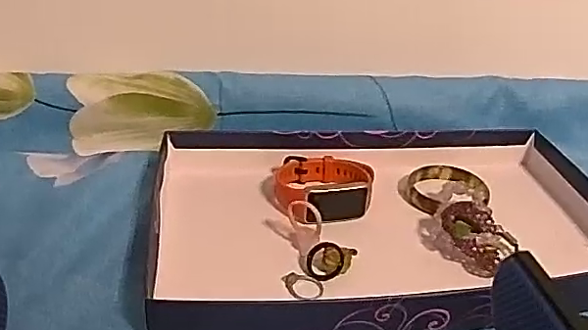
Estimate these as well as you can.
Question: Set the gripper width for the orange watch located at column 320, row 191: how wide is it?
a. 6 cm
b. 9 cm
Answer: a.

Question: Could you tell me how far apart the orange watch located at column 320, row 191 and the shallow dark blue box located at column 179, row 318 really are?
a. 14 cm
b. 8 cm
Answer: a.

Question: Which is the more distant of the orange watch located at column 320, row 191 and the shallow dark blue box located at column 179, row 318?
a. the shallow dark blue box
b. the orange watch
Answer: b.

